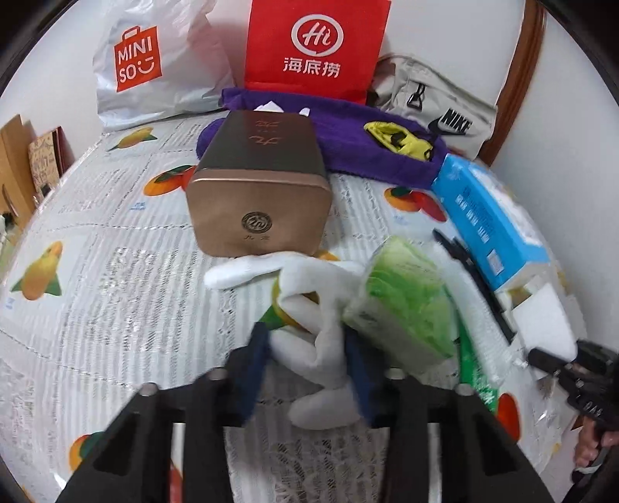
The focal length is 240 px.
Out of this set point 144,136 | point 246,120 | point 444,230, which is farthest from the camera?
point 144,136

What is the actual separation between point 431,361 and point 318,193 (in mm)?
102

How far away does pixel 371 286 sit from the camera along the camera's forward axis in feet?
0.321

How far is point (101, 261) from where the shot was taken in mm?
130

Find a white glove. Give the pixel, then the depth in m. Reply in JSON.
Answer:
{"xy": [309, 309], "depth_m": 0.120}

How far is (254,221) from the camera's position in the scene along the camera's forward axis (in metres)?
0.132

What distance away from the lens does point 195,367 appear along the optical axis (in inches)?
4.27

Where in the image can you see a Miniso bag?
(147,65)

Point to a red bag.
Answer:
[313,46]

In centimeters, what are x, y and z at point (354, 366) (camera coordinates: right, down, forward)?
(2.0, 4.0, 9.0)

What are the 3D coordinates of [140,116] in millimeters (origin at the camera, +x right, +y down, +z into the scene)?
(-270, -248, 256)

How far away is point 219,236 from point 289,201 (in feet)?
0.165

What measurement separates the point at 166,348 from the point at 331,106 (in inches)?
16.40

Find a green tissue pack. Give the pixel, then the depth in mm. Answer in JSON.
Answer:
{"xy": [402, 305], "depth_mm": 97}

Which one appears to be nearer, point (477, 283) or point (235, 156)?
point (235, 156)

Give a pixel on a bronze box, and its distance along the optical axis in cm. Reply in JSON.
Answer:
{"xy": [259, 185], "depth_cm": 11.4}

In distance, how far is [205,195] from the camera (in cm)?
11.4

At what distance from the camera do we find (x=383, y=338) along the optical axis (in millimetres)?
100

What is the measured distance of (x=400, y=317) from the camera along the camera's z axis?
9.4cm

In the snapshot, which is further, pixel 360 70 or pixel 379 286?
pixel 360 70

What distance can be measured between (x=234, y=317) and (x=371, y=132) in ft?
1.093

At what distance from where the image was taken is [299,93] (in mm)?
334

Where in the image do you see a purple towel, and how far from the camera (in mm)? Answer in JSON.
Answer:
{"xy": [348, 142], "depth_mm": 215}
